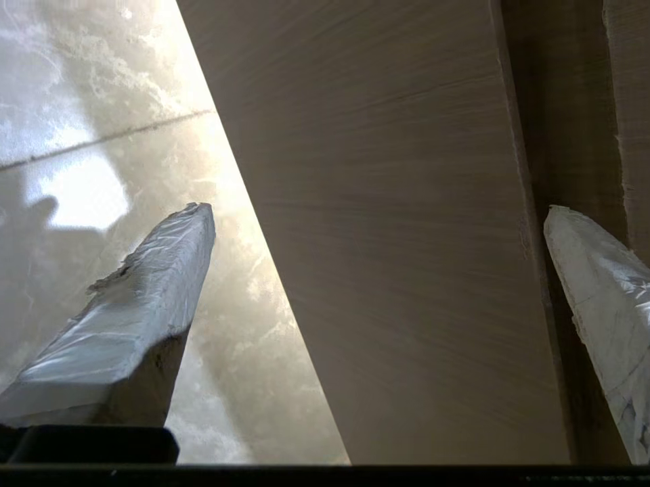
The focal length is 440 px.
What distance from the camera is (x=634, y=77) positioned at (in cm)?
11.0

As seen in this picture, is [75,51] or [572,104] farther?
[75,51]

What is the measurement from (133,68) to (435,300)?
0.450m

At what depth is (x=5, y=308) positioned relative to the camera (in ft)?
1.494

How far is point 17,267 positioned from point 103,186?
0.117 m

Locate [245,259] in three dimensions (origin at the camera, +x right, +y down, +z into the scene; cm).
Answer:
(-10.4, 2.1, 58.2)

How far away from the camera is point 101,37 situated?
0.476 m

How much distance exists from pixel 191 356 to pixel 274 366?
116mm

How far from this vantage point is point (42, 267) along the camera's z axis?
46.9 centimetres

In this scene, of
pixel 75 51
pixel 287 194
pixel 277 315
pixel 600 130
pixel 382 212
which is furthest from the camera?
pixel 277 315

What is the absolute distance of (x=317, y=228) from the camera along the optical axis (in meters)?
0.279

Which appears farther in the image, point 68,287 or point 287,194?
point 68,287

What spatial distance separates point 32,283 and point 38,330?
51mm

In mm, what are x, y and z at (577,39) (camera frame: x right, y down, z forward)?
(72, -58, 120)

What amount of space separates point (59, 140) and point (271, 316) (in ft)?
1.063

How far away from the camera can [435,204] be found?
0.179 m

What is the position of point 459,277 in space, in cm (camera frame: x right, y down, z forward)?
(5.7, 1.4, 18.1)

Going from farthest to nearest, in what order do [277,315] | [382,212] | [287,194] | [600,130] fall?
[277,315] > [287,194] > [382,212] > [600,130]

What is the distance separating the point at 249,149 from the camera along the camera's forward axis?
326mm

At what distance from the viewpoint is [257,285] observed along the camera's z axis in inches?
23.34

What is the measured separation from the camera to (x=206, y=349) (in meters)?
0.566

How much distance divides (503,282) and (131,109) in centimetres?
46.7

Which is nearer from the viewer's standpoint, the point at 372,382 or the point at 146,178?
the point at 372,382
